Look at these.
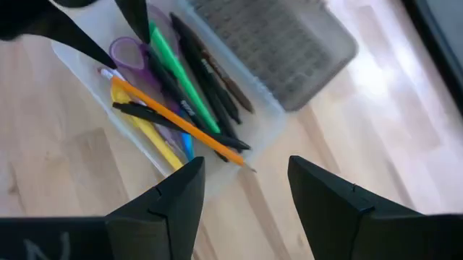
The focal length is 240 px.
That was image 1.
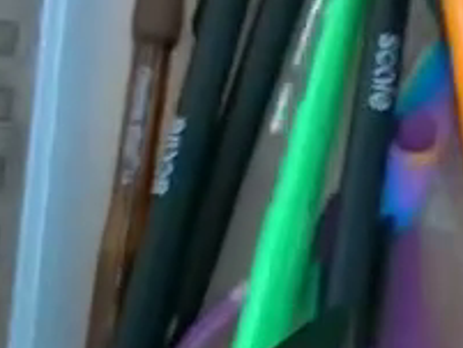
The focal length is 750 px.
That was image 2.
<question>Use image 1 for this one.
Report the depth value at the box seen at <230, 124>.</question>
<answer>Roughly 264 mm.</answer>
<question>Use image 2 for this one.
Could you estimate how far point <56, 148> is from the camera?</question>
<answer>Roughly 204 mm.</answer>
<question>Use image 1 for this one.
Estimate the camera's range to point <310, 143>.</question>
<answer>Roughly 286 mm.</answer>
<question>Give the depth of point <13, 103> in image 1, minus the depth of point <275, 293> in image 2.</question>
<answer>70 mm.</answer>
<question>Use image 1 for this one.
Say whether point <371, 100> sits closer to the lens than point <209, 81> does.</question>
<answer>No.</answer>
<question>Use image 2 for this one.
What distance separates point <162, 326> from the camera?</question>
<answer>Roughly 185 mm.</answer>
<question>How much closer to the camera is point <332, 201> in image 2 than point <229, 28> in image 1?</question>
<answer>118 mm.</answer>
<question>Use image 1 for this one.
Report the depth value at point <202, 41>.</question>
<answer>Roughly 276 mm.</answer>
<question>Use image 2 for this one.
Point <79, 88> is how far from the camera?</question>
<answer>Roughly 204 mm.</answer>
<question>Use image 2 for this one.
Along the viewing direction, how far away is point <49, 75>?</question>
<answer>Roughly 206 mm.</answer>
